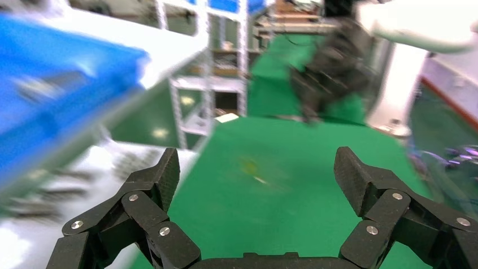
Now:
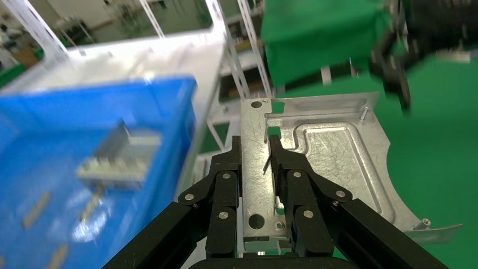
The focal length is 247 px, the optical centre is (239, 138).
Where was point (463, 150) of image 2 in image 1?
[336, 196]
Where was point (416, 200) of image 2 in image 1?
[286, 223]
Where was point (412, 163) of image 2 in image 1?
[297, 196]
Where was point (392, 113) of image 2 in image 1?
[302, 158]
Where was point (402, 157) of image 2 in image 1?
[292, 191]
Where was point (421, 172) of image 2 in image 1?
[300, 204]
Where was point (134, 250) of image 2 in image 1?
on the gripper
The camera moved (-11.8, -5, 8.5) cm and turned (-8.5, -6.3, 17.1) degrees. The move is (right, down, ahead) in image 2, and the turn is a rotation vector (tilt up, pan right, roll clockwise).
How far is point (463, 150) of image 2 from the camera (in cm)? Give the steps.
In image 1: (336, 196)
Lens distortion: small
Without the rotation = (336, 196) rotated by (8.5, 6.3, -17.1) degrees = (375, 125)
Parallax in x = 375 − 463 = -88 px
Pixels from centre = 375 − 239 = 136 px
Depth = (focal length × move right − pixels from centre × move ahead) ÷ parallax = (247 × (-11.8) − 136 × 8.5) ÷ (-88) = (-2914.6 − 1156) ÷ (-88) = -4070.6 ÷ (-88) = 46.3 cm
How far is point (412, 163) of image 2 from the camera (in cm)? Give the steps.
In image 1: (297, 196)
Lens distortion: small
Without the rotation = (297, 196) rotated by (8.5, 6.3, -17.1) degrees = (334, 136)
Parallax in x = 334 − 412 = -78 px
Pixels from centre = 334 − 239 = 95 px
Depth = (focal length × move right − pixels from centre × move ahead) ÷ parallax = (247 × (-11.8) − 95 × 8.5) ÷ (-78) = (-2914.6 − 807.5) ÷ (-78) = -3722.1 ÷ (-78) = 47.7 cm
